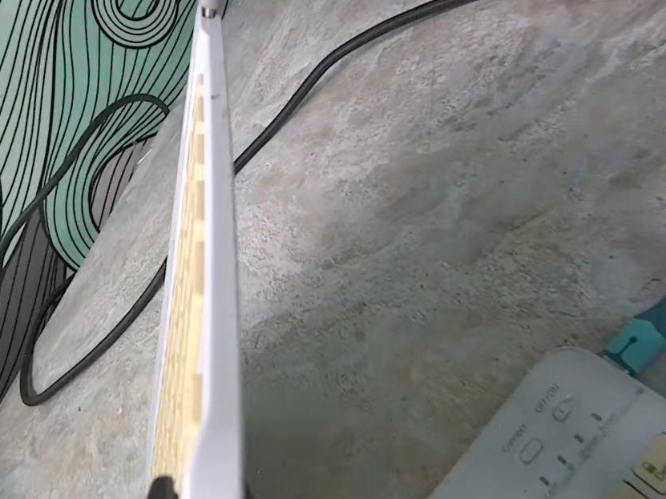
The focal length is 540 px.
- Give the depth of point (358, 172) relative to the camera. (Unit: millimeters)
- ~321 mm
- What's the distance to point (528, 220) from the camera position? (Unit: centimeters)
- ~24.9 cm
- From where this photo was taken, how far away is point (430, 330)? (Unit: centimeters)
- ~24.9 cm
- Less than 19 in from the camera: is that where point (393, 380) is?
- yes
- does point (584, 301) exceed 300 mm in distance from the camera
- no
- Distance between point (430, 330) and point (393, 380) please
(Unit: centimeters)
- ~2.5 cm
